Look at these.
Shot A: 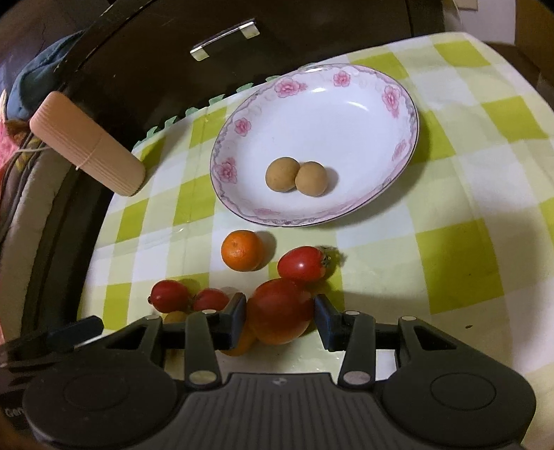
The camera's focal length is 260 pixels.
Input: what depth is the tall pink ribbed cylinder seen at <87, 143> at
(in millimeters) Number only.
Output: 242
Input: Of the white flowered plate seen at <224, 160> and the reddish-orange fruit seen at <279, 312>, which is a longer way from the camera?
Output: white flowered plate
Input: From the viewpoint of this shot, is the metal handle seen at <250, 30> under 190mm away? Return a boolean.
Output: false
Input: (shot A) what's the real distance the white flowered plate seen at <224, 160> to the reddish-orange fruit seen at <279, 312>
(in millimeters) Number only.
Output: 160
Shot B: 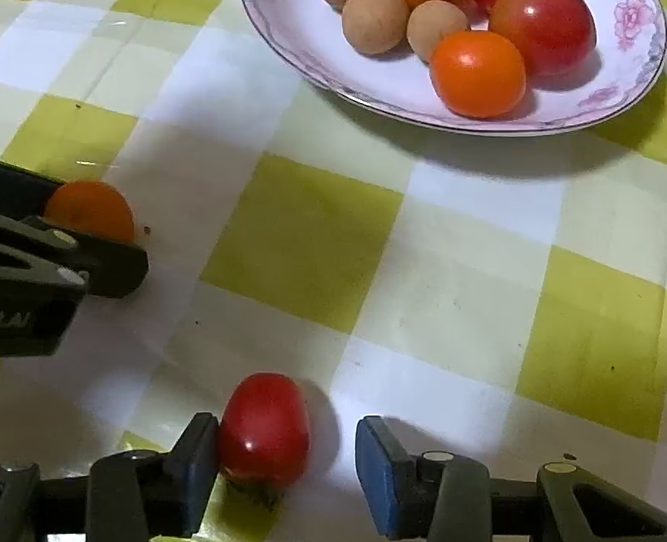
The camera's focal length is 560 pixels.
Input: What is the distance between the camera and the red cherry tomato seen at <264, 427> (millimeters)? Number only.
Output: 132
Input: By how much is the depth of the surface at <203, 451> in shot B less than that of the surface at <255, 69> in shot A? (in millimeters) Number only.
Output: 196
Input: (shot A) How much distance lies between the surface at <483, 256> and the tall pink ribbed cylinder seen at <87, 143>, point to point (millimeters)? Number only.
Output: 398
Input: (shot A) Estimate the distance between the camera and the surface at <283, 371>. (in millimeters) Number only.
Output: 160
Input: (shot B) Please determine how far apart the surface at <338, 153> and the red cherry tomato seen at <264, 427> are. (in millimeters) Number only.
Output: 115
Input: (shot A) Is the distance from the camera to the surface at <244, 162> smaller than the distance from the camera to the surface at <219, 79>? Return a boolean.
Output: true
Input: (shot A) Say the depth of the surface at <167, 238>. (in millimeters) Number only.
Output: 261
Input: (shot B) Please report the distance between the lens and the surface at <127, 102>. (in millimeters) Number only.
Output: 222
